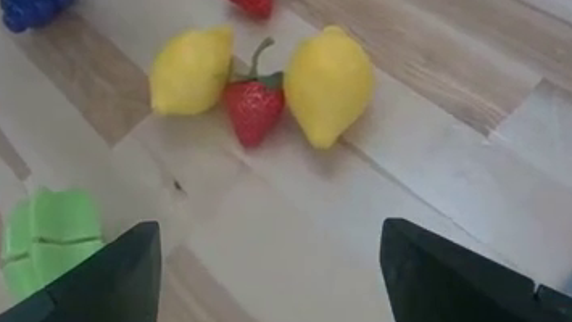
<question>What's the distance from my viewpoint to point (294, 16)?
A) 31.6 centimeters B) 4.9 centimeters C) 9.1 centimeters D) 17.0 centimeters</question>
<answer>A)</answer>
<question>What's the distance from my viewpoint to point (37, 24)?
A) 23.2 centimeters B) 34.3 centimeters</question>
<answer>B)</answer>
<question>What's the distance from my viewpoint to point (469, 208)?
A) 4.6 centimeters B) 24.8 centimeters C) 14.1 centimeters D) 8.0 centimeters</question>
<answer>B)</answer>
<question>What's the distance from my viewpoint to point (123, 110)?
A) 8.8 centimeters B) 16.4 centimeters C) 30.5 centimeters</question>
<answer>C)</answer>
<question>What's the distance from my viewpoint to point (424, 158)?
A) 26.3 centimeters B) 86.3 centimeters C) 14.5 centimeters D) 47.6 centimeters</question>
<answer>A)</answer>
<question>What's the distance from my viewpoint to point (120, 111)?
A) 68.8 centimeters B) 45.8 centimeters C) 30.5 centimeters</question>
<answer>C)</answer>
